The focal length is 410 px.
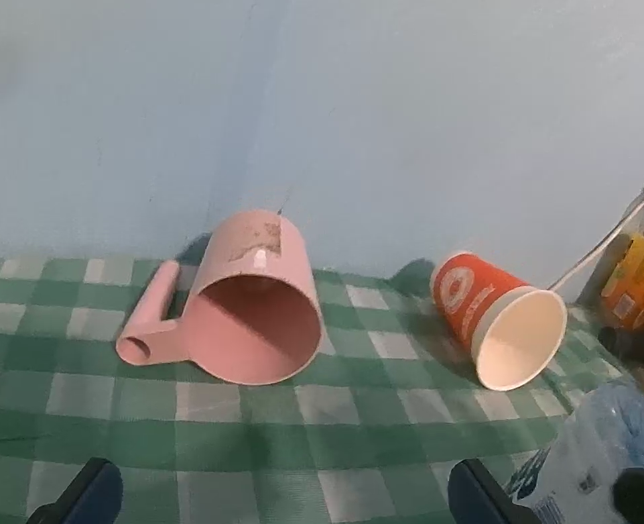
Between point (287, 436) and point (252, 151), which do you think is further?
point (252, 151)

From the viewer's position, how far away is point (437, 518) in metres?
0.18

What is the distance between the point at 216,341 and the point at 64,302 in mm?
110

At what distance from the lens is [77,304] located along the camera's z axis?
23.7 cm

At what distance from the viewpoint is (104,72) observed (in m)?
0.23

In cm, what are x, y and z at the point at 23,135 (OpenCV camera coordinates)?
(-20.5, -10.3, 22.9)

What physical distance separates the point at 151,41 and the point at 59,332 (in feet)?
0.65

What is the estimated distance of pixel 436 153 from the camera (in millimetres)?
345

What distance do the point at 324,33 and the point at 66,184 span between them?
0.707ft

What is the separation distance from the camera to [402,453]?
21.4cm

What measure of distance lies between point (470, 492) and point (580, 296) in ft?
1.84

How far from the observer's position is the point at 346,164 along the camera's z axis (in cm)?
32.7

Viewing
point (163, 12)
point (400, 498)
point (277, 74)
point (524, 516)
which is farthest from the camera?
point (277, 74)

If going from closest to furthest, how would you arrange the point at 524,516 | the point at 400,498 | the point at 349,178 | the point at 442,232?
the point at 524,516 < the point at 400,498 < the point at 349,178 < the point at 442,232

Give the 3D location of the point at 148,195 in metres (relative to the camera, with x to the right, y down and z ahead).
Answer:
(-0.128, -0.054, 0.289)

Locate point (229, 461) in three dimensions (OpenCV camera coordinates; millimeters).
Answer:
(-44, 95, 177)

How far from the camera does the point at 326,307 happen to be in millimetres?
320

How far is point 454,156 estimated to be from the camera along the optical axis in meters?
0.35

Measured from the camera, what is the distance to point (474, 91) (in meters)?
0.32

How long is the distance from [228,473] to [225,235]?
0.14 m

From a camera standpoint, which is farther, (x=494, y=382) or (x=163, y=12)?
(x=494, y=382)

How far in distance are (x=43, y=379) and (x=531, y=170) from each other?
1.476 ft

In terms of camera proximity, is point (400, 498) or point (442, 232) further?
point (442, 232)
